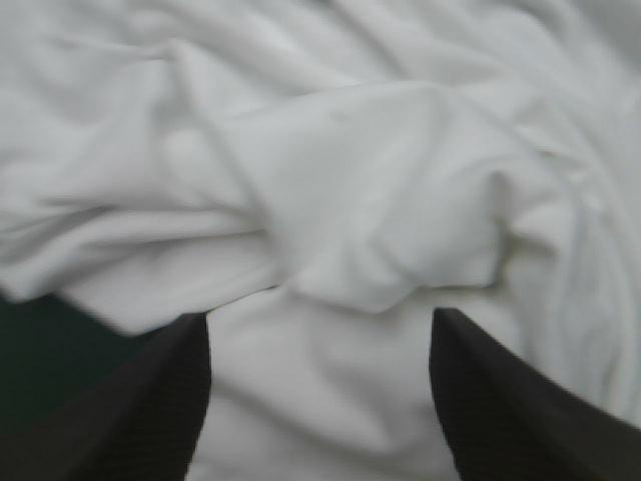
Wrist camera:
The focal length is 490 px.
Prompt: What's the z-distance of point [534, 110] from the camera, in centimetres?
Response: 20.8 cm.

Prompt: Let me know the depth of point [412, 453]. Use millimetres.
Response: 207 mm.

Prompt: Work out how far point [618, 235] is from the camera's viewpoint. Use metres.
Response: 0.207 m.

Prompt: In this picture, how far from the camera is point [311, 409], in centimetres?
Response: 20.7 cm.

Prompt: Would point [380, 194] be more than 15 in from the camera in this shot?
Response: No.

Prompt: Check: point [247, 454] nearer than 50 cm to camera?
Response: Yes.

